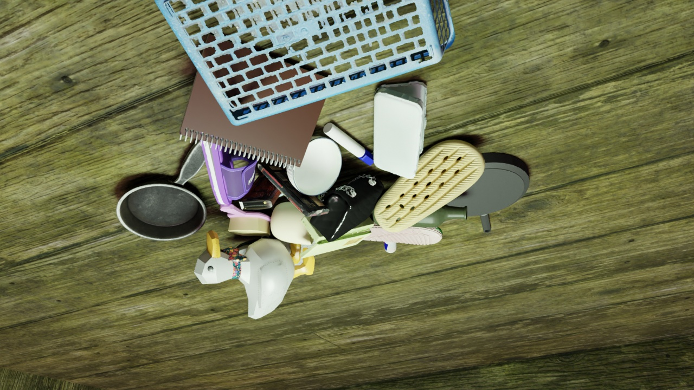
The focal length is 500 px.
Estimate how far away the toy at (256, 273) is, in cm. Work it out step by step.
Edge pixels: (207, 233), (291, 281)
Actual size parallel to the image plane: about 22.6 cm
Size in the image = sqrt((291 - 207)^2 + (281 - 233)^2) = 97 px
Distance from the camera = focal length * actual size / size in the image = 500 * 22.6 / 97 = 116.5 cm
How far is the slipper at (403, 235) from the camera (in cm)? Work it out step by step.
Edge pixels: (369, 233), (442, 237)
Actual size parallel to the image plane: about 18.0 cm
Size in the image = sqrt((442 - 369)^2 + (237 - 233)^2) = 73 px
Distance from the camera = focal length * actual size / size in the image = 500 * 18.0 / 73 = 123.3 cm
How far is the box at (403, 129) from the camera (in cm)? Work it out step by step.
Edge pixels: (402, 83), (400, 176)
Actual size parallel to the image plane: about 17.4 cm
Size in the image = sqrt((402 - 400)^2 + (176 - 83)^2) = 93 px
Distance from the camera = focal length * actual size / size in the image = 500 * 17.4 / 93 = 93.5 cm
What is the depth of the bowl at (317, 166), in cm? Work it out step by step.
Edge pixels: (336, 143), (296, 189)
Actual size parallel to the image plane: about 12.0 cm
Size in the image = sqrt((336 - 296)^2 + (189 - 143)^2) = 61 px
Distance from the camera = focal length * actual size / size in the image = 500 * 12.0 / 61 = 98.4 cm
